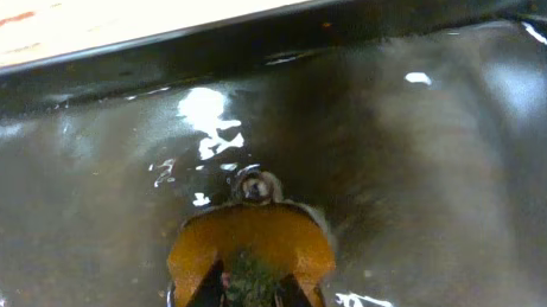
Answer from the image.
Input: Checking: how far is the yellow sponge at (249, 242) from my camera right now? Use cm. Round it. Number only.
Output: 9
